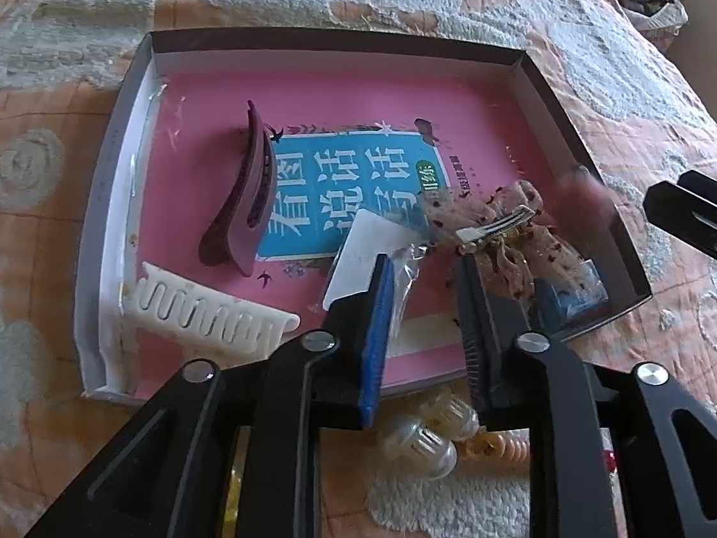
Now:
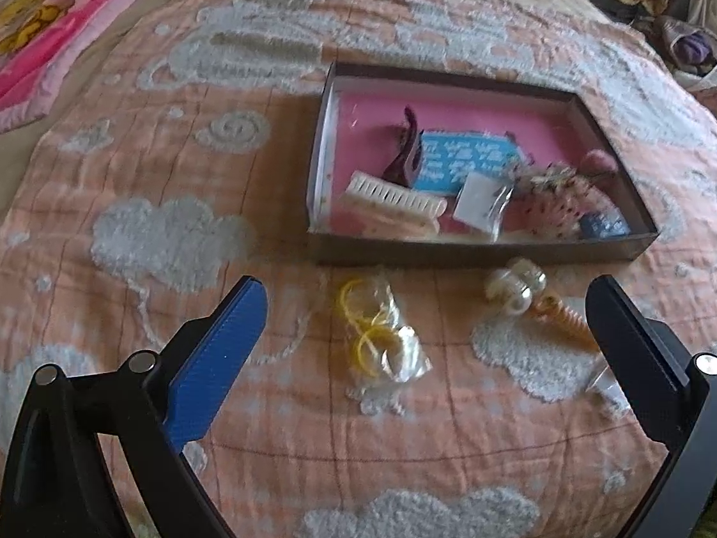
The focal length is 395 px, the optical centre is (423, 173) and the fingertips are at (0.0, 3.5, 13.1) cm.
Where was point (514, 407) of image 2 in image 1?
out of view
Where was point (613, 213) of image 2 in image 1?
[588, 278]
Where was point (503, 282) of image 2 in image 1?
[410, 442]
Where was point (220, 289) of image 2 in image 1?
[29, 450]
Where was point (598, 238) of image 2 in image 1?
[564, 322]
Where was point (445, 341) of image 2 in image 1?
[328, 512]
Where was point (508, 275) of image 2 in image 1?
[418, 429]
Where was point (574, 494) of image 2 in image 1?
out of view
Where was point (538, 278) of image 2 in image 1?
[468, 420]
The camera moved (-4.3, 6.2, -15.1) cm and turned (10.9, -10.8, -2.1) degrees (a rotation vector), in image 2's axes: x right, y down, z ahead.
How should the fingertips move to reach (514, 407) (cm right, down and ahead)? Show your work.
In image 1: out of view, so can't triangulate
Estimated depth ≈ 22.5 cm
Right of the camera ≈ 6.1 cm
Down from the camera ≈ 15.6 cm
From the fingertips = (right, down, depth) − fingertips = (6.1, 15.6, 22.5) − (0.0, 3.5, 13.1) = (6.1, 12.1, 9.4) cm
Between the fingers? no
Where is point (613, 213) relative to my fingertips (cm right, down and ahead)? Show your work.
In image 1: (588, 278)
Lens distortion: significant, but it mostly cancels in the depth
Without the rotation = (588, 278) rotated by (-10.9, 10.8, 2.1) degrees = (696, 390)
Disparity in y = 390 − 213 = 177 px
Pixels from centre = 390 − 173 = 217 px
Depth = (focal length × move down − pixels from centre × move ahead) ÷ disparity = (395 × 6.2 − 217 × (-15.1)) ÷ 177 = (2449 − (-3276.7)) ÷ 177 = 5725.7 ÷ 177 = 32.3 cm
Right of the camera ≈ 16.9 cm
Down from the camera ≈ 3.6 cm
From the fingertips = (right, down, depth) − fingertips = (16.9, 3.6, 32.3) − (0.0, 3.5, 13.1) = (16.9, 0.1, 19.2) cm
Between the fingers? no
